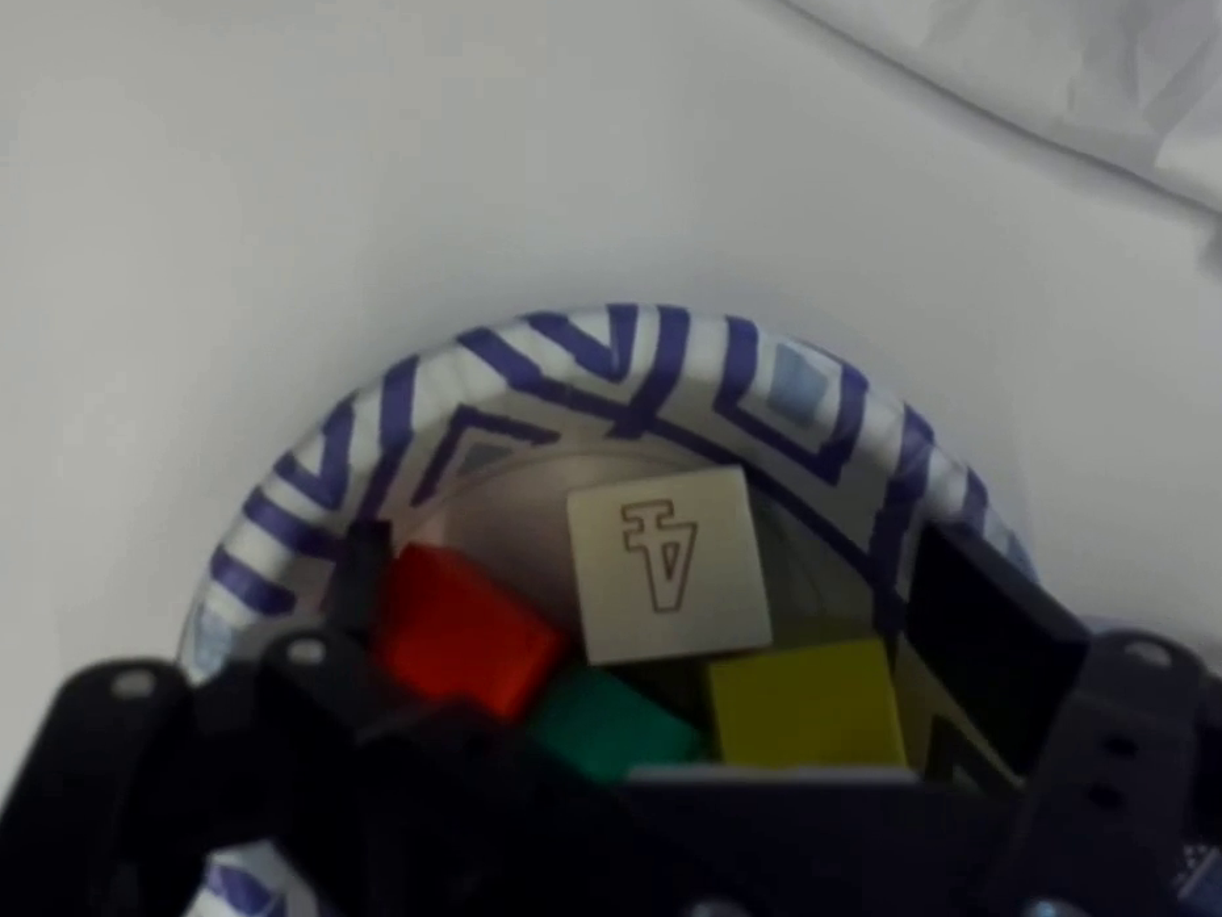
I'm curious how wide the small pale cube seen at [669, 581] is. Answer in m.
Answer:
0.033 m
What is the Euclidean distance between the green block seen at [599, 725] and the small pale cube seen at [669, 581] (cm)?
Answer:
3.0 cm
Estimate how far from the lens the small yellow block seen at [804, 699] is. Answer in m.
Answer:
0.175 m
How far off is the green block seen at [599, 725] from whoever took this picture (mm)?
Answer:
177 mm
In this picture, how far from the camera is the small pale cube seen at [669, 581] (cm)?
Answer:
17.3 cm
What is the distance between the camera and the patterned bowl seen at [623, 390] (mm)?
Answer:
172 mm
